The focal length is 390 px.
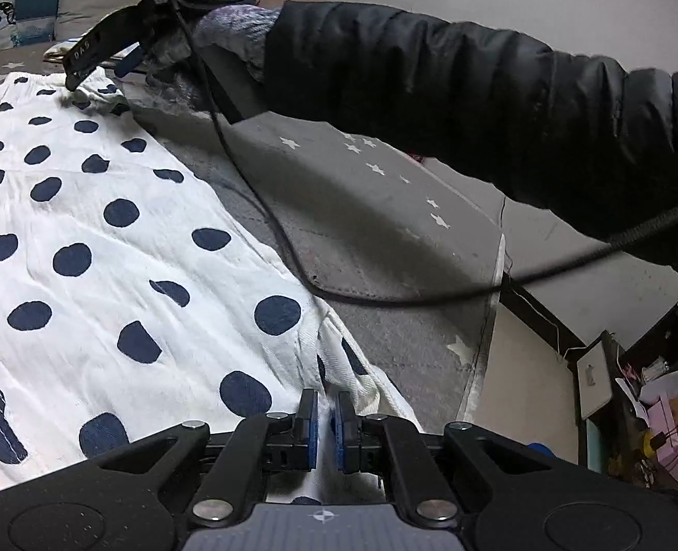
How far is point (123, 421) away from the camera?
0.120m

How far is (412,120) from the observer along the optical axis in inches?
9.58

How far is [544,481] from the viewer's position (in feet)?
0.198

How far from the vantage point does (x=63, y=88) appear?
280 mm

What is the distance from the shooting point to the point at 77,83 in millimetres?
258

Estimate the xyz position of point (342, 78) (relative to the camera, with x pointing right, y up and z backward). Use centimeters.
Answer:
(0.3, 13.5, -23.9)

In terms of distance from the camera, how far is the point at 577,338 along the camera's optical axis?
1.888 metres

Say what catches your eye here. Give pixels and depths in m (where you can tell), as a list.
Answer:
- cable (374, 301)
- dark sleeve (478, 94): 0.214 m
- grey star-patterned mat (364, 203): 0.365 m

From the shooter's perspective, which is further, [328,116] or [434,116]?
[328,116]

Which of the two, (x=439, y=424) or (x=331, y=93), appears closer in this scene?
(x=439, y=424)

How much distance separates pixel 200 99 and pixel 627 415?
6.272 feet

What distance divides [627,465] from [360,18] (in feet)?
5.790

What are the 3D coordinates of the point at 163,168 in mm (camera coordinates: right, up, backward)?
(-124, 79, -248)

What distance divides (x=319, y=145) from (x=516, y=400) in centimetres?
149.1

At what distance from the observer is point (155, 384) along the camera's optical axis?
0.138 metres

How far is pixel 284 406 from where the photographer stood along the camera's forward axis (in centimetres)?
16.0

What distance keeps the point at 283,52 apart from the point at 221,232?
5.28 inches

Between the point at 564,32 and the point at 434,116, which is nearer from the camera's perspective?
the point at 434,116
